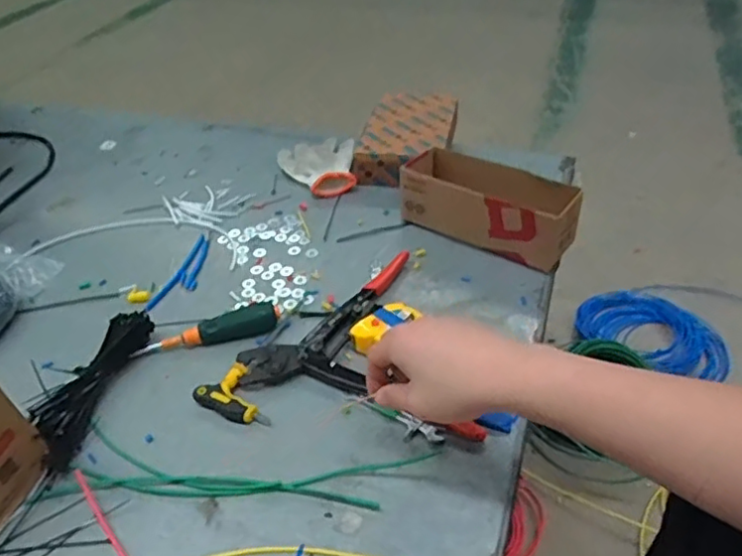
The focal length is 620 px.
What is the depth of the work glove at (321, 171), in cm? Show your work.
Edges: (276, 158), (353, 158)
Real span ≈ 12.2 cm
Apparent span = 353 − 276 = 77 px
Depth = focal length × real span / apparent span = 620 × 12.2 / 77 = 98.2 cm
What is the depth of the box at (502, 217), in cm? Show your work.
Edges: (399, 179), (576, 234)
Real span ≈ 24.3 cm
Apparent span = √((576 − 399)² + (234 − 179)²) = 185 px
Depth = focal length × real span / apparent span = 620 × 24.3 / 185 = 81.4 cm
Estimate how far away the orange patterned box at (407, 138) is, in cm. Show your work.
Edges: (357, 140), (453, 140)
Real span ≈ 15.3 cm
Apparent span = 453 − 357 = 96 px
Depth = focal length × real span / apparent span = 620 × 15.3 / 96 = 98.8 cm
